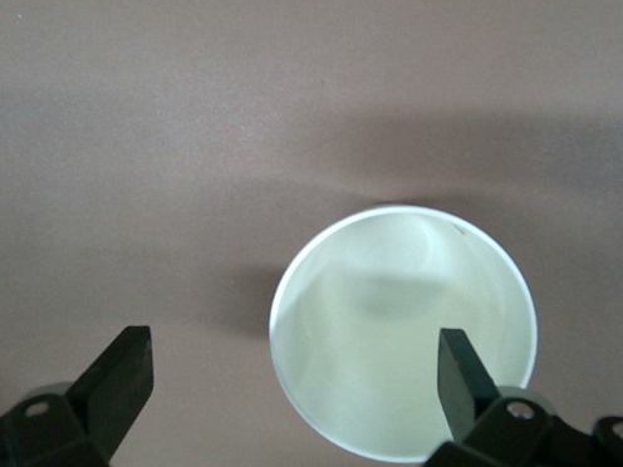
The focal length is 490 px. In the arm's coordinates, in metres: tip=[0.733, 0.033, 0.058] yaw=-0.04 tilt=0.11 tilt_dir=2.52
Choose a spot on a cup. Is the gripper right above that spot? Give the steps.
Cup: at (364, 300)
Going straight down, the gripper lands at: (294, 355)
Error right in the picture ≈ 0.023 m
Error up in the picture ≈ 0.002 m
Picture right, in the arm's axes = (cos(yaw), sin(yaw)) = (cos(-0.04), sin(-0.04)) = (0.999, -0.040)
Picture up, in the arm's axes = (-sin(yaw), cos(yaw)) = (0.040, 0.999)
Move = error right × picture right + error up × picture up = 0.023 × (0.999, -0.040) + 0.002 × (0.040, 0.999) = (0.023, 0.001) m
New position = tip + move = (0.733, 0.033) + (0.023, 0.001) = (0.756, 0.034) m
Length of the move = √(0.023² + 0.001²) = 0.023 m
Lined up (within 0.02 m)? 0.023 ≥ 0.02, so no
